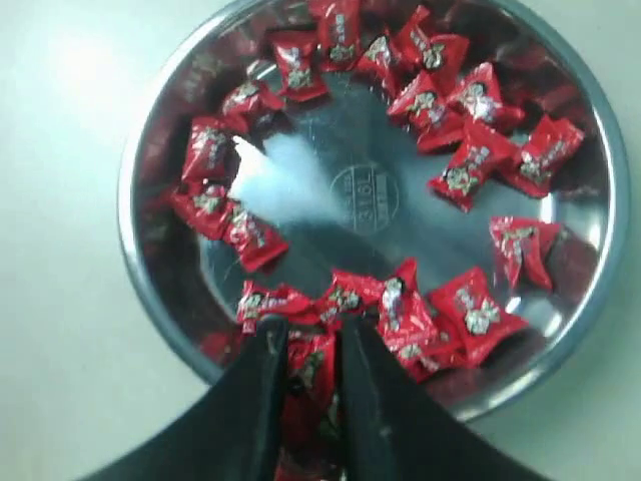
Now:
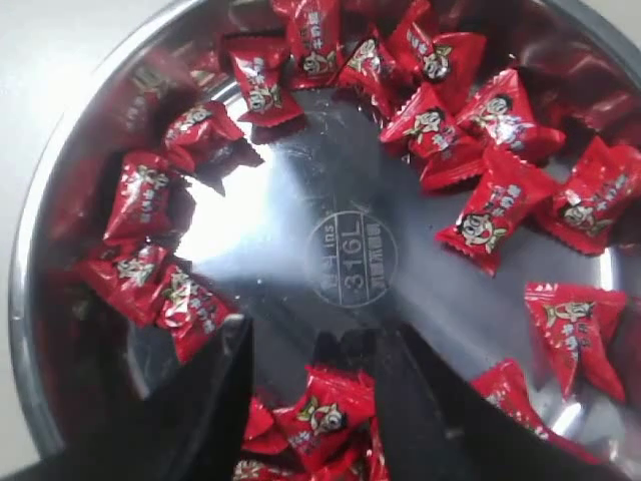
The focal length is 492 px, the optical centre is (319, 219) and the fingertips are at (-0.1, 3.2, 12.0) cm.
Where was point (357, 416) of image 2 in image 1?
[369, 299]
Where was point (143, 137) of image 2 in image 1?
[201, 106]
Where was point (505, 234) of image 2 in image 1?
[477, 182]
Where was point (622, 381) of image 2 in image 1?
[551, 277]
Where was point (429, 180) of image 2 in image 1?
[423, 144]
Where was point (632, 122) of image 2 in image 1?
[571, 105]
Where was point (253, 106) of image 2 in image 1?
[290, 85]
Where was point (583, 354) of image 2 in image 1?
[525, 261]
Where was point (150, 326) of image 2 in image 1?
[218, 241]
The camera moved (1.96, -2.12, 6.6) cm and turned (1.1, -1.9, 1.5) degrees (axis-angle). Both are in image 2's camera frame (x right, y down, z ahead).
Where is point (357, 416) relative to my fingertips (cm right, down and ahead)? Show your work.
Same point in image 1: (369, 299)
Lens distortion: small
Corrected for the turn = (369, 299) rotated by (-1.1, 1.9, -1.5) degrees = (388, 308)
Parallax in y = 308 - 416 = -108 px
Pixels from centre = 308 - 219 = 89 px
Depth = (focal length * move down - pixels from centre * move ahead) / parallax = (492 * (-2.12) - 89 * 6.6) / (-108) = (-1043.04 - 587.4) / (-108) = -1630.44 / (-108) = 15.1 cm
Right of the camera = (x - centre x) * depth / focal length = (357 - 319) * 15.1 / 492 = 1.2 cm
Down from the camera = (y - centre y) * depth / focal length = (416 - 219) * 15.1 / 492 = 6.0 cm
From the fingertips = (right, down, depth) - fingertips = (1.2, 6.0, 15.1) - (-0.1, 3.2, 12.0) = (1.3, 2.8, 3.1) cm
Would closing now pinch that exact spot? no
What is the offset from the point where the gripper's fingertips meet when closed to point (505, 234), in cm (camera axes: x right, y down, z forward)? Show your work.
Same point in image 1: (477, 182)
Lens distortion: small
Corrected for the turn = (477, 182) rotated by (-1.1, 1.9, -1.5) degrees = (494, 187)
Parallax in y = 187 - 234 = -47 px
Pixels from centre = 187 - 219 = -32 px
Depth = (focal length * move down - pixels from centre * move ahead) / parallax = (492 * (-2.12) - (-32) * 6.6) / (-47) = (-1043.04 - (-211.2)) / (-47) = -831.84 / (-47) = 17.7 cm
Right of the camera = (x - centre x) * depth / focal length = (505 - 319) * 17.7 / 492 = 6.7 cm
Down from the camera = (y - centre y) * depth / focal length = (234 - 219) * 17.7 / 492 = 0.5 cm
From the fingertips = (right, down, depth) - fingertips = (6.7, 0.5, 17.7) - (-0.1, 3.2, 12.0) = (6.8, -2.7, 5.7) cm
Would closing now pinch that exact spot? no
